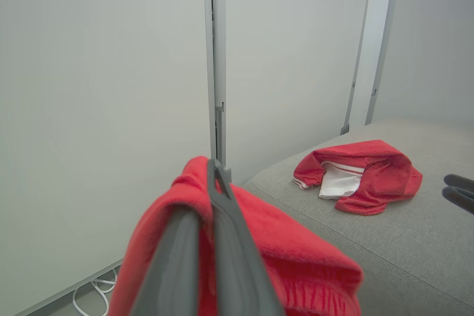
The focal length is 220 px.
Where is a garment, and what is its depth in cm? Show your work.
Pixel: (366, 176)
Opposite edges: (352, 143), (364, 214)
Size in pixels = sqrt((364 - 352)^2 + (214 - 143)^2) = 72 px
Real size: about 13.8 cm
Distance = focal length * real size / size in pixels = 220 * 13.8 / 72 = 42.2 cm
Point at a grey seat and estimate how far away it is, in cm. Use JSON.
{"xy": [419, 246], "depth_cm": 32.1}
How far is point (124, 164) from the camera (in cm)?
59.4
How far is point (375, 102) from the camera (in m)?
1.25
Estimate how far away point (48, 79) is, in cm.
43.8
